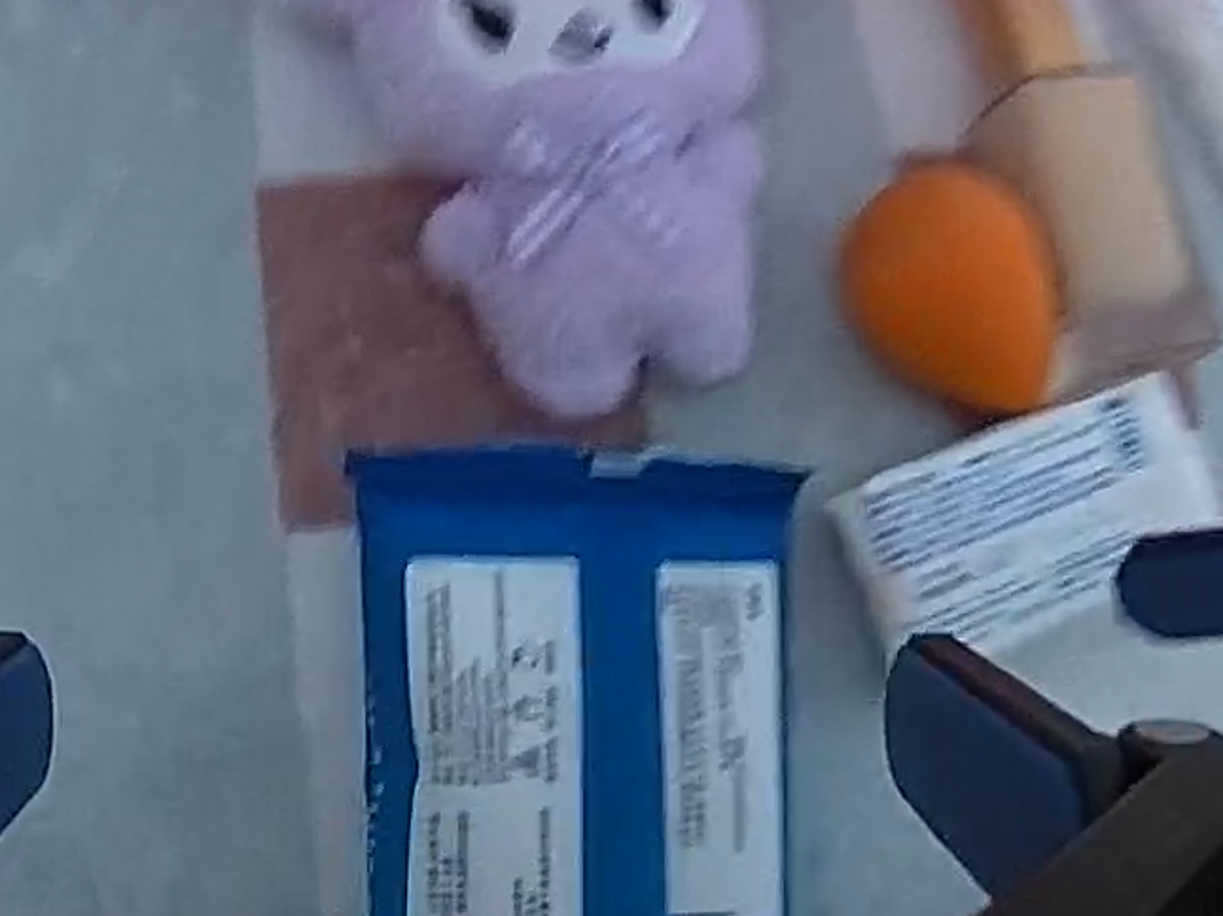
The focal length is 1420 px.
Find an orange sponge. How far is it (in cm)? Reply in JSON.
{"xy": [957, 282], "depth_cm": 25.6}
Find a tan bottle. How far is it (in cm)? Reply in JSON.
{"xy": [1080, 122], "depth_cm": 27.2}
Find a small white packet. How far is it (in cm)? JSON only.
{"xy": [1023, 519], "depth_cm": 25.3}
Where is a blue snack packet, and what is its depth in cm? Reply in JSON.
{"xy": [572, 756], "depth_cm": 23.1}
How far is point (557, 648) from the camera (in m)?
0.24
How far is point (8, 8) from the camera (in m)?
0.28
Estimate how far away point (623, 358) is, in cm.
25.5
